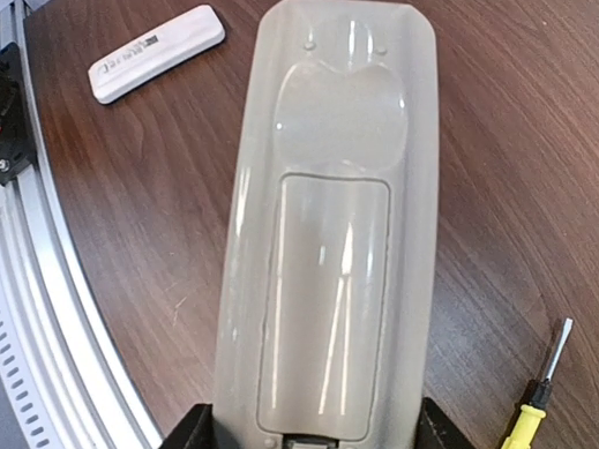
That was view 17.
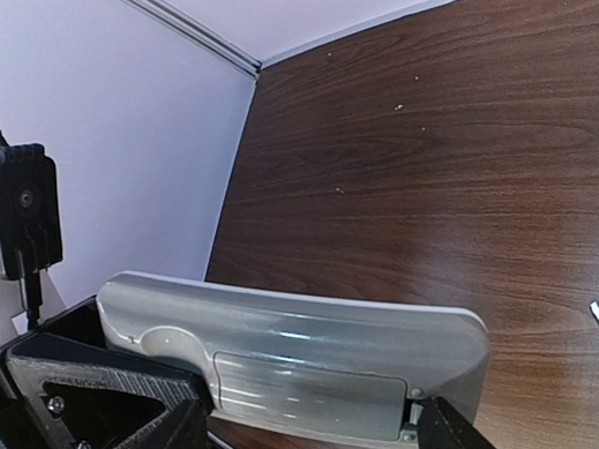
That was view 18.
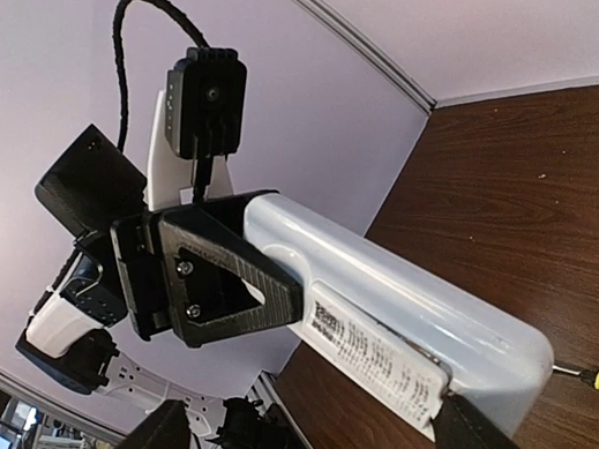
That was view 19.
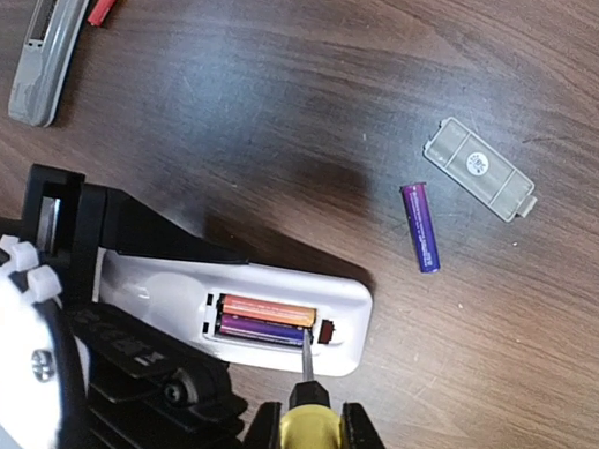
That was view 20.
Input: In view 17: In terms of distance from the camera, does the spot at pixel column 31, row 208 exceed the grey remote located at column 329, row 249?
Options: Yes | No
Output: Yes
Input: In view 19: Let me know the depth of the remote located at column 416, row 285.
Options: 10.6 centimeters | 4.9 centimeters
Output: 10.6 centimeters
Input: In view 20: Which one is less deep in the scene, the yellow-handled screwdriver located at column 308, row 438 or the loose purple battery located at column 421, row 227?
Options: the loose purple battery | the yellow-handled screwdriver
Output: the yellow-handled screwdriver
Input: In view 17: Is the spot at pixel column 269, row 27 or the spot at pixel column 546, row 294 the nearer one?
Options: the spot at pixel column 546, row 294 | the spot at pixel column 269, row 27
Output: the spot at pixel column 269, row 27
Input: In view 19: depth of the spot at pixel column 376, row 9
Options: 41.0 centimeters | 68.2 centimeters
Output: 68.2 centimeters
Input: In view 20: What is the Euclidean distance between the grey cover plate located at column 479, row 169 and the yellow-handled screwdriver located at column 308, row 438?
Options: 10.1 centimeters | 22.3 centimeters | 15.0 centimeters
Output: 15.0 centimeters
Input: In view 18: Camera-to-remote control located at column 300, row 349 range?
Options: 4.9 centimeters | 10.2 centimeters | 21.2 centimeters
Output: 10.2 centimeters
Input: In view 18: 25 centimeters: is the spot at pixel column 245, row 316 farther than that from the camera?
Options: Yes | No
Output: No
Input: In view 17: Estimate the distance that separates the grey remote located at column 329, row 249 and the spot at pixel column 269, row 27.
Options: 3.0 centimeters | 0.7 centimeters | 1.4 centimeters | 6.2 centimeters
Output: 6.2 centimeters
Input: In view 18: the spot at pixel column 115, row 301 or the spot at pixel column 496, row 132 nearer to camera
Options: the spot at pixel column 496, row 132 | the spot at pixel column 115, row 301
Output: the spot at pixel column 115, row 301
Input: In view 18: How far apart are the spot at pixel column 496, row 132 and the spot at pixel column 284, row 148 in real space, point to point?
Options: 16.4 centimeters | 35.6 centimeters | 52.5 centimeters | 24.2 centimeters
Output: 35.6 centimeters
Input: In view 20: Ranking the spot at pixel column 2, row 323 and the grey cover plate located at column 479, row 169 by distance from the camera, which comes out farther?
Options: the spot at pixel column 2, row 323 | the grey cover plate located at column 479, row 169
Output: the grey cover plate located at column 479, row 169
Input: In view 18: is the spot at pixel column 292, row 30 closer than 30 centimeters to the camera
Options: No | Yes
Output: No
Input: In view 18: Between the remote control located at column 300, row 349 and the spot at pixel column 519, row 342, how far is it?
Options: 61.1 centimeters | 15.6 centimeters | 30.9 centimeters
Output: 30.9 centimeters
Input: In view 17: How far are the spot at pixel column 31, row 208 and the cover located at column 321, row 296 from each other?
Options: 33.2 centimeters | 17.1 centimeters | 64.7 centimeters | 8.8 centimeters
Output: 33.2 centimeters
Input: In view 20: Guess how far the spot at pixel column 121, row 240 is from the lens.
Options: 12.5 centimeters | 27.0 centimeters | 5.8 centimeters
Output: 12.5 centimeters
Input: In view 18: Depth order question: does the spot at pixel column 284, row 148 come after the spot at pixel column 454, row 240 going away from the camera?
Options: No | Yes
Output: Yes
